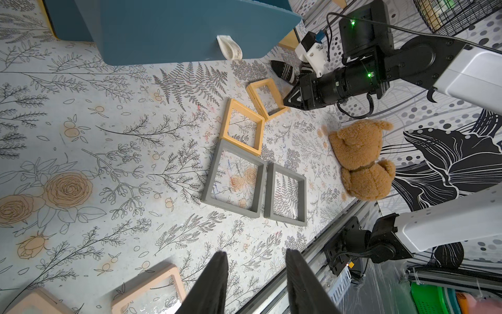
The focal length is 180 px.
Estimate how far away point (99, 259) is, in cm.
20.3
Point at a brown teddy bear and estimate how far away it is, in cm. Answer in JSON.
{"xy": [356, 142], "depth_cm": 55.9}
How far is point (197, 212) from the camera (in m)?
0.283
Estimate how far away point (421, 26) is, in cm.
57.4
